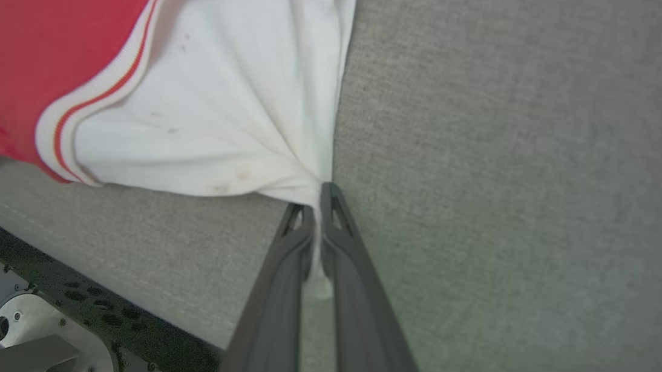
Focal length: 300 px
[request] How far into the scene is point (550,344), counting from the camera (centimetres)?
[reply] 12.5 centimetres.
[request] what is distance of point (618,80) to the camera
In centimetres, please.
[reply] 12.1 centimetres.
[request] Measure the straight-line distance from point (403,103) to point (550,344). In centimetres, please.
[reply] 11.9 centimetres.
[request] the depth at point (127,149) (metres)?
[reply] 0.131 metres.
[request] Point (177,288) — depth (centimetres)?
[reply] 15.0 centimetres.
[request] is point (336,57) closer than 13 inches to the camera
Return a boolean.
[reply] True
